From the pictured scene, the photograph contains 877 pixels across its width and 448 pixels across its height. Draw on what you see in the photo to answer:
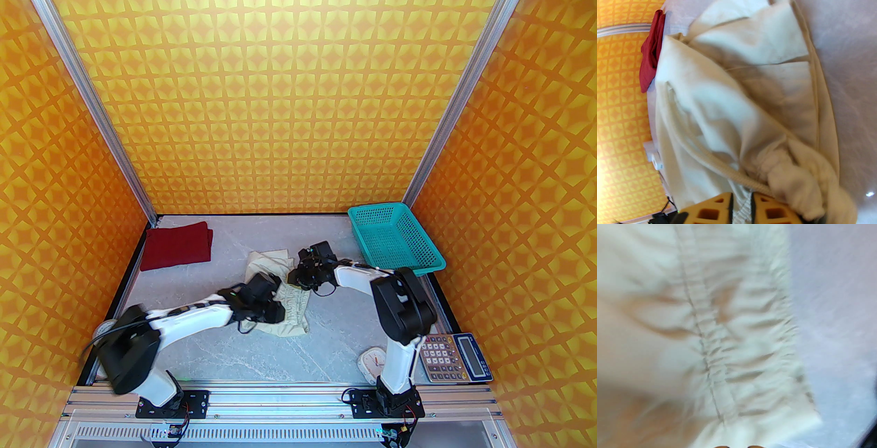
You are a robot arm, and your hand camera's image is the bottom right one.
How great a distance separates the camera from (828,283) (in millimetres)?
200

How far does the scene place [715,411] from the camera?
151 mm

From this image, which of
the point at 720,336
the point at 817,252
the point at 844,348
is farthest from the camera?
the point at 844,348

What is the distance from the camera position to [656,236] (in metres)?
0.12

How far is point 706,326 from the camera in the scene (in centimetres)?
14.3

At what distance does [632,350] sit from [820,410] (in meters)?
0.18

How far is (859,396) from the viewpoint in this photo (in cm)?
24.9

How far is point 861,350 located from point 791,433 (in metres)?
0.13

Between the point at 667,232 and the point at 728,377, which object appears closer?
the point at 667,232

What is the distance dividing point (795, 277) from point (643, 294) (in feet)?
0.38

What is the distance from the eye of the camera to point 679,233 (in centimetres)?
12.9

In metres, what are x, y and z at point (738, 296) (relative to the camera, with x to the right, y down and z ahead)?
(0.001, -0.025, 0.150)

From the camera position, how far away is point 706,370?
146 millimetres

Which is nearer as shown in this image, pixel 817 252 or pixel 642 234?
pixel 642 234

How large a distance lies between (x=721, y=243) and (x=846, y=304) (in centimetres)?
14.6

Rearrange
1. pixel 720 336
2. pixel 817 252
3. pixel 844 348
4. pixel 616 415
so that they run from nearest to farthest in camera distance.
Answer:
pixel 616 415 < pixel 720 336 < pixel 817 252 < pixel 844 348

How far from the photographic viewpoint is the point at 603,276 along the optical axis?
0.11 metres

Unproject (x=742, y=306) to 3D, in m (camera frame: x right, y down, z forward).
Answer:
(0.004, -0.019, 0.151)

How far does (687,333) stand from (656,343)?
20 mm

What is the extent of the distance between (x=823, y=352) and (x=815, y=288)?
59mm

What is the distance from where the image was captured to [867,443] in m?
0.28

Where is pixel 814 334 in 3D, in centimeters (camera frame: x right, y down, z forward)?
(6.7, -0.1, 19.4)

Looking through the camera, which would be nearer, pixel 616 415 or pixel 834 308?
pixel 616 415
